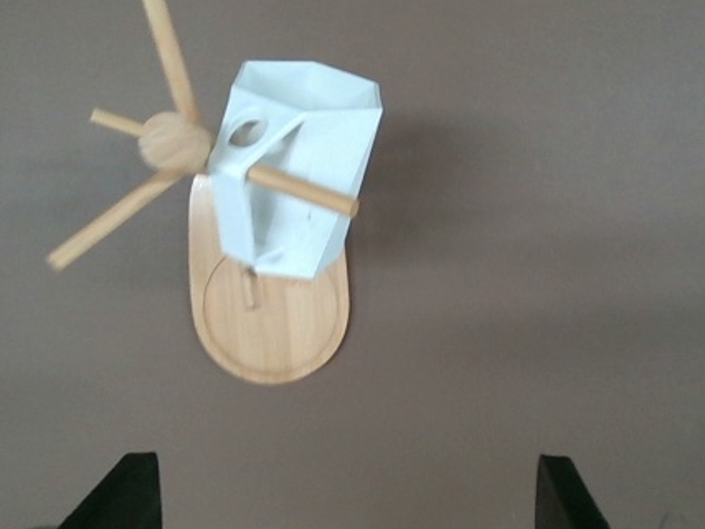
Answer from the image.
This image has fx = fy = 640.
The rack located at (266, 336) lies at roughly 57.1cm from the camera.
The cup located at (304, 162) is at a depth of 30.8cm.
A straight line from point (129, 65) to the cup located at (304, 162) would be 32.5cm long.
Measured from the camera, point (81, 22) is 55.3cm away.
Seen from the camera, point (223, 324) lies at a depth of 57.1cm.
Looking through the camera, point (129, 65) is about 55.7cm away.
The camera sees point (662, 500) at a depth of 59.3cm.
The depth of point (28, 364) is 58.5cm.
